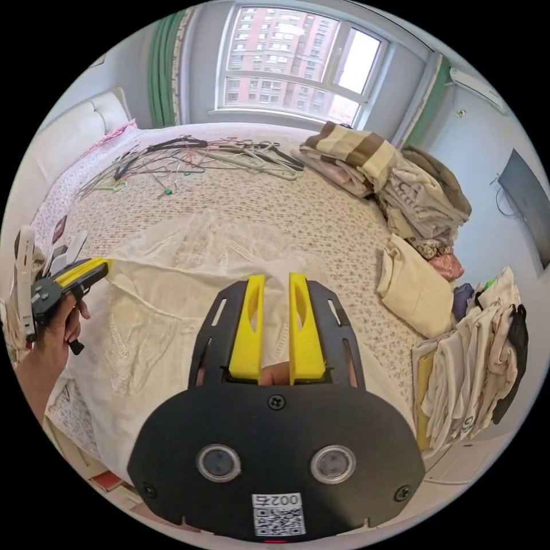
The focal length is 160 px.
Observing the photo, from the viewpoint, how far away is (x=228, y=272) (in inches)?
12.37

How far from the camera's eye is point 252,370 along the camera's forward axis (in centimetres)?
6.0

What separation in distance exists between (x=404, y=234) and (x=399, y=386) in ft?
1.667

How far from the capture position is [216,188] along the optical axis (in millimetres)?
462

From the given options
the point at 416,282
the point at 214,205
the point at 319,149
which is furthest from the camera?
the point at 319,149

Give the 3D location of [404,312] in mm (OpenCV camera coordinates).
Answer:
(315, 82, 318)

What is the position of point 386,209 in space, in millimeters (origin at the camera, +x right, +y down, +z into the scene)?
(448, -284, 532)

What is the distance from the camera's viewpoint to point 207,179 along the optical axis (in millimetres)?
483

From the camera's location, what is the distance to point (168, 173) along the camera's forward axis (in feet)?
1.563

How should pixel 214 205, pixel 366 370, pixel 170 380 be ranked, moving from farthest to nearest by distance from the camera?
pixel 214 205
pixel 366 370
pixel 170 380

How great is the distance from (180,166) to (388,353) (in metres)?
0.941

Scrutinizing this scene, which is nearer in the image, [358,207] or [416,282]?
[416,282]

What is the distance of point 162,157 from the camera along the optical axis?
0.533 meters

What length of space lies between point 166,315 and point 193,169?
578 millimetres

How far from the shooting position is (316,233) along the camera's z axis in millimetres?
430

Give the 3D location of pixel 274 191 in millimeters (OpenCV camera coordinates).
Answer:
(-7, -292, 490)

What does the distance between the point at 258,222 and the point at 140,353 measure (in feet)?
1.320

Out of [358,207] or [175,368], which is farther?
[358,207]

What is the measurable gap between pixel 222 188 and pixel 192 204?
0.118 meters

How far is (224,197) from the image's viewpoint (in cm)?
44.0

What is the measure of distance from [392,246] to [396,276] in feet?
0.303

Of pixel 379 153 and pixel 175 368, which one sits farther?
pixel 379 153

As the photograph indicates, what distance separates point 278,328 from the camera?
0.273 metres
